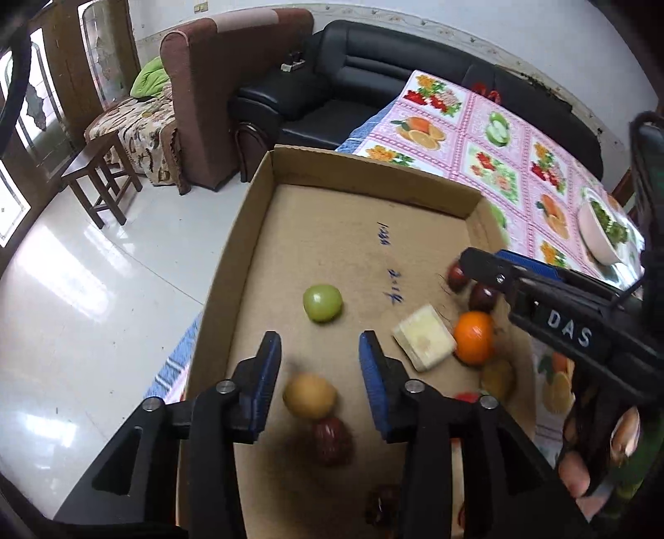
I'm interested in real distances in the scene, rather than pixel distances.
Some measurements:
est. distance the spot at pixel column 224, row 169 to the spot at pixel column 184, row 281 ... 63.9 cm
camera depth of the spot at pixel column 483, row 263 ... 12.6 cm
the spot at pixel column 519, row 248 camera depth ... 22.2 cm
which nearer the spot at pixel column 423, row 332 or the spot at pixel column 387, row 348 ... the spot at pixel column 423, row 332
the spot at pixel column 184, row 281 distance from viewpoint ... 103.2 cm
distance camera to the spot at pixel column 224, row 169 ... 124.1 cm
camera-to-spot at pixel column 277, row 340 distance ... 11.3 cm
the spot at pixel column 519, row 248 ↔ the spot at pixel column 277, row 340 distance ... 27.3 cm
